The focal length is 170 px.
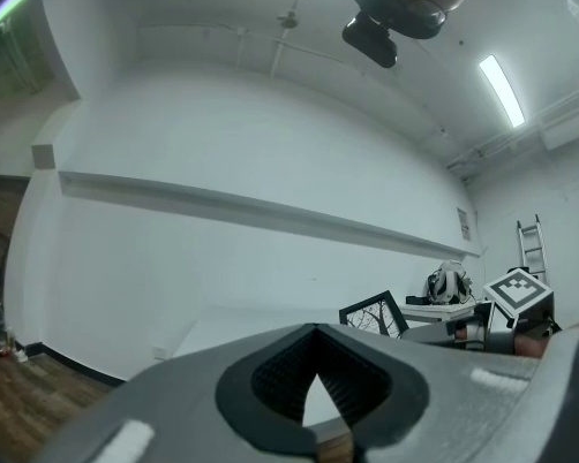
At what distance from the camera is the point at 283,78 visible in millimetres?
1432

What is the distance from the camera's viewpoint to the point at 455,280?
41.91 inches

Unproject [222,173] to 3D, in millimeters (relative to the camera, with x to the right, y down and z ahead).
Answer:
(-443, -378, 1089)

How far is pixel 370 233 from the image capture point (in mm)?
1426

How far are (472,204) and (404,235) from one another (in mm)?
2352

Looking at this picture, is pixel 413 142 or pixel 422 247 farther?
pixel 413 142

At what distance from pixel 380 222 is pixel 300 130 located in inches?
40.49

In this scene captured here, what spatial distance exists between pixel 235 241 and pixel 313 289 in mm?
632

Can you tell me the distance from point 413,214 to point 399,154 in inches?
28.58

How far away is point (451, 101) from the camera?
1.291m

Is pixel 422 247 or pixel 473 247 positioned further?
pixel 473 247

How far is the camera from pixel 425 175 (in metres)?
1.738

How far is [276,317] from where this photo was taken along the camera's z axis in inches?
40.99

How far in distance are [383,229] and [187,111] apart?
1.864 m

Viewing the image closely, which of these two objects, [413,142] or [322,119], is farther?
[413,142]

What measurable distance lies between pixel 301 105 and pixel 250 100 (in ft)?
1.491

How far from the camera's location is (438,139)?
1862mm

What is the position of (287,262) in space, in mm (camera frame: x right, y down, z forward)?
(-14, 212, 1194)

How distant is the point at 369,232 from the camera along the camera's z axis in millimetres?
1426

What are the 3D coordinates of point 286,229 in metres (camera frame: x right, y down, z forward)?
(-0.021, -0.013, 1.239)

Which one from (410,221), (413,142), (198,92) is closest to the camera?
(198,92)

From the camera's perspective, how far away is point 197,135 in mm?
1093

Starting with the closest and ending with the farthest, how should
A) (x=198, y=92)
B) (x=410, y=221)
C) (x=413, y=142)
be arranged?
1. (x=198, y=92)
2. (x=410, y=221)
3. (x=413, y=142)
